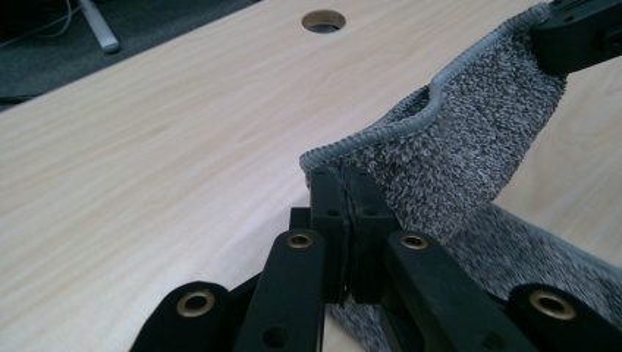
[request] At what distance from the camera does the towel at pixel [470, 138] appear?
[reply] 12.2 centimetres
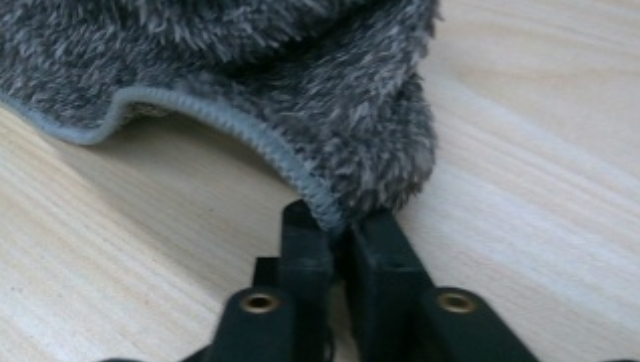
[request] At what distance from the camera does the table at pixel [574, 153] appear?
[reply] 12.8 centimetres
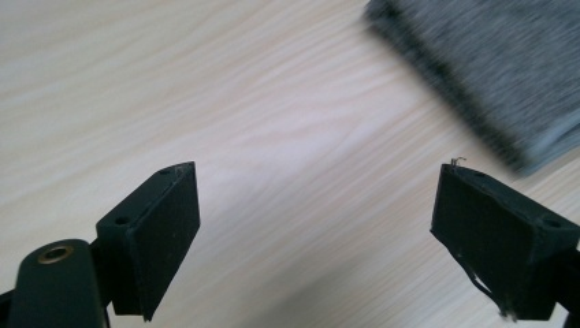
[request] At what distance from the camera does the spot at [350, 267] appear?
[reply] 14.0 centimetres
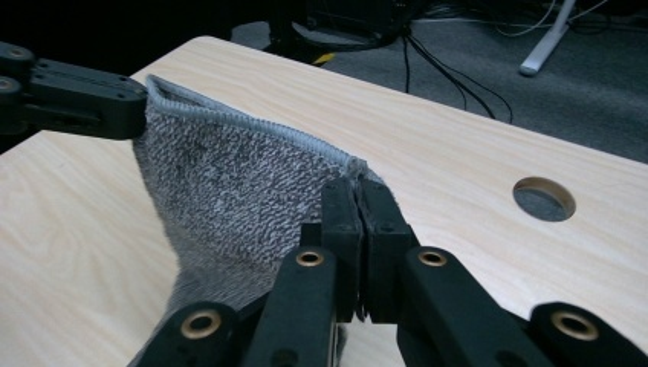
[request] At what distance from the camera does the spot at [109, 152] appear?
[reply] 38.9 centimetres
